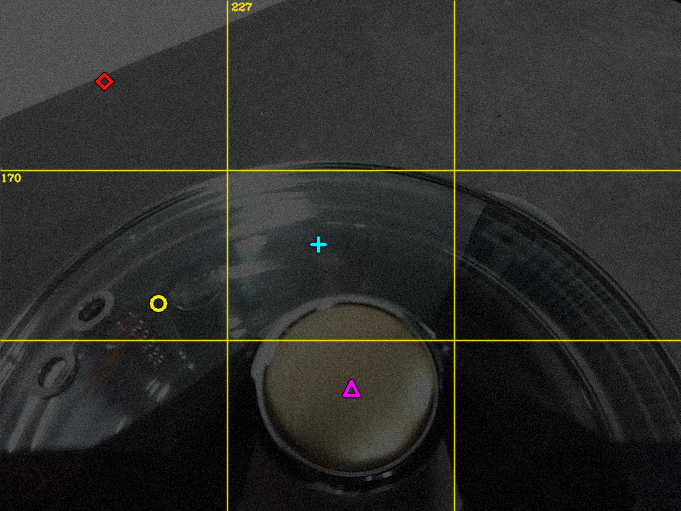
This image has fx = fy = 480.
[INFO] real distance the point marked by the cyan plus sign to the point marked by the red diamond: 16 in
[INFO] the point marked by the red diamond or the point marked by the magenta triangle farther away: the point marked by the red diamond
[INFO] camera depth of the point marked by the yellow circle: 7 in
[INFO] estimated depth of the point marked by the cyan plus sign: 8 in
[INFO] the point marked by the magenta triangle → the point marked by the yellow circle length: 4 in
